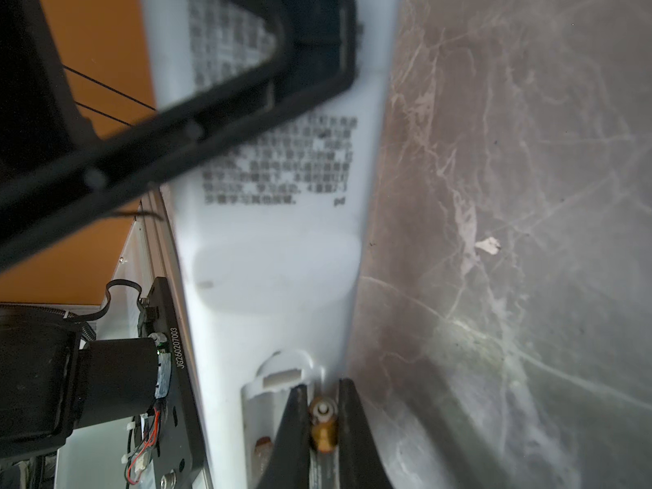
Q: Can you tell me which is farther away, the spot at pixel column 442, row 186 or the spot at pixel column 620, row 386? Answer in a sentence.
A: The spot at pixel column 442, row 186 is further.
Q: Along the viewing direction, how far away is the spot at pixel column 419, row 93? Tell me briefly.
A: 0.132 m.
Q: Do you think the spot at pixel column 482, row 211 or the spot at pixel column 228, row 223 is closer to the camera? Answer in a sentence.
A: The closer one is the spot at pixel column 228, row 223.
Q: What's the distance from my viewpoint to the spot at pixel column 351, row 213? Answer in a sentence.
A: It's 0.068 m away.
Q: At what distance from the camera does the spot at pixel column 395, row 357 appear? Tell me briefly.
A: 0.120 m from the camera.
